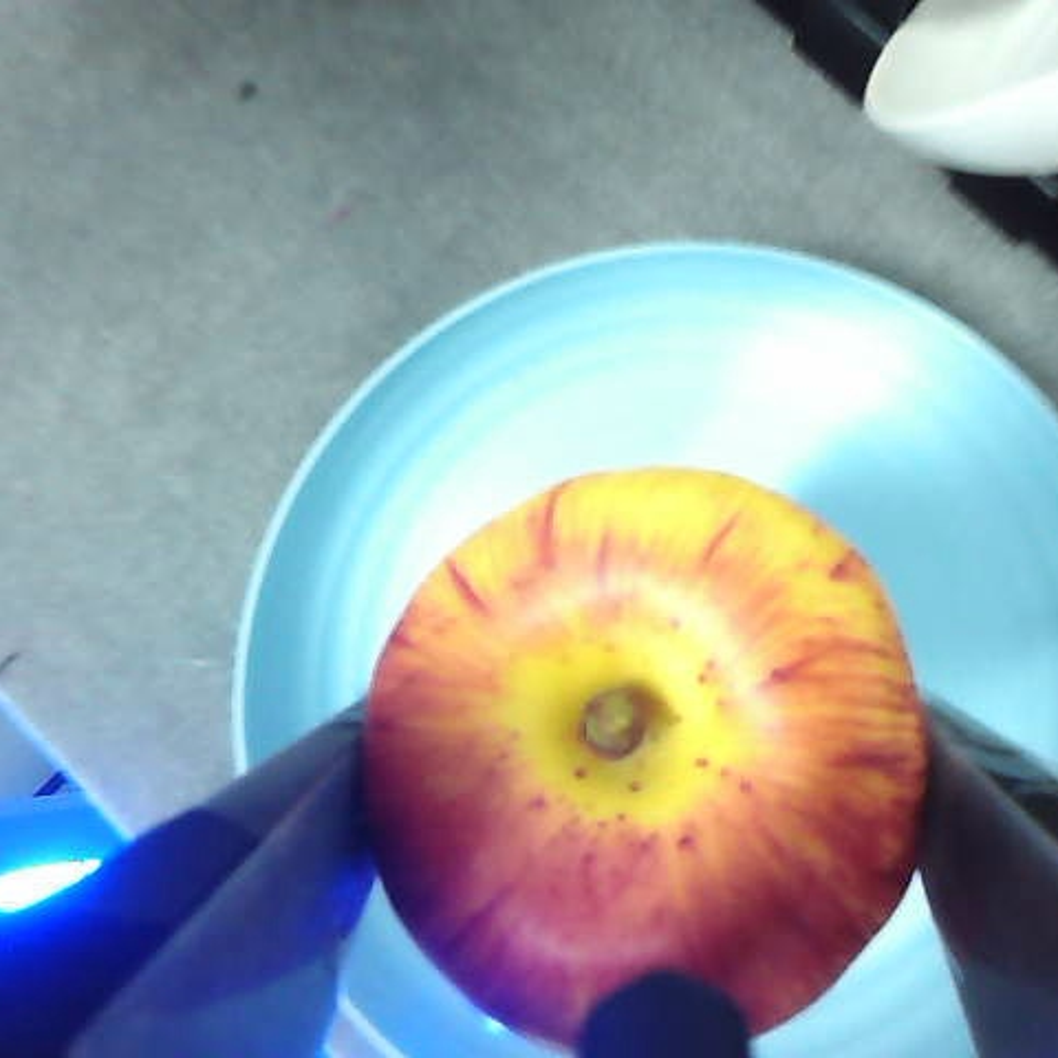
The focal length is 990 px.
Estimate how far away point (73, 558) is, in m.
0.252
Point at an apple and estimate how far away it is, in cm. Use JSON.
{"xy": [644, 752], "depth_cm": 10.9}
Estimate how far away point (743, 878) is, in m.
0.105
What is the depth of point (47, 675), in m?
0.249
